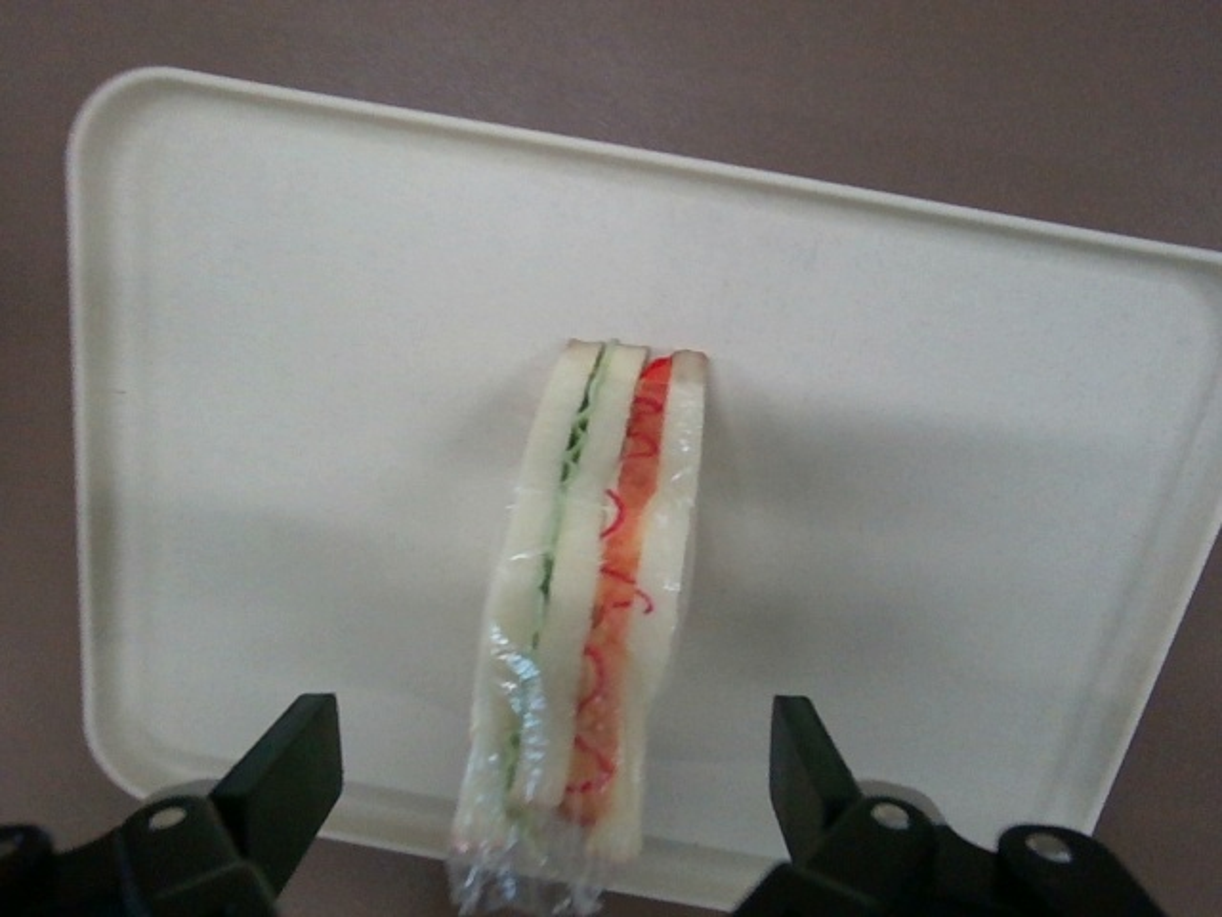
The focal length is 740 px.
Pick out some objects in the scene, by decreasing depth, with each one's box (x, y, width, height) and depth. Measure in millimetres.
white tray: [69, 71, 1153, 836]; 248 mm
wrapped sandwich: [449, 342, 257, 571]; 184 mm

